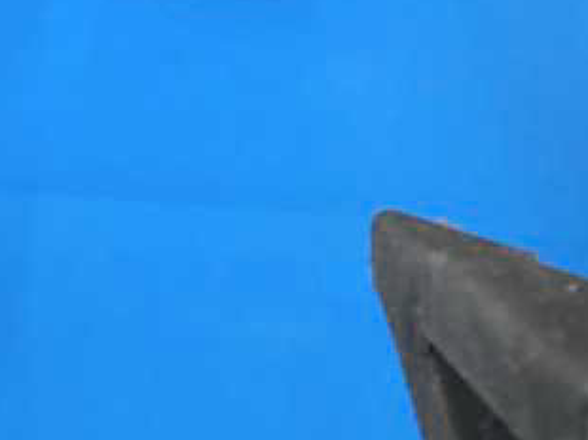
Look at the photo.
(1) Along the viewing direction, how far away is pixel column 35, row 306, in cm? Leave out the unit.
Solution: 49.0
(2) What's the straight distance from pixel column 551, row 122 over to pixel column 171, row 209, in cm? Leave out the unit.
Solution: 18.5
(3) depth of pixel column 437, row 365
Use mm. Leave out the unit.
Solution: 135
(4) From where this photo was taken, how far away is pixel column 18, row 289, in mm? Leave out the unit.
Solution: 495
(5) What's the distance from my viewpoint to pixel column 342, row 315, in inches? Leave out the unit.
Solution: 19.8
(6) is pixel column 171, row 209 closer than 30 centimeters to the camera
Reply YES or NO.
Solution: NO
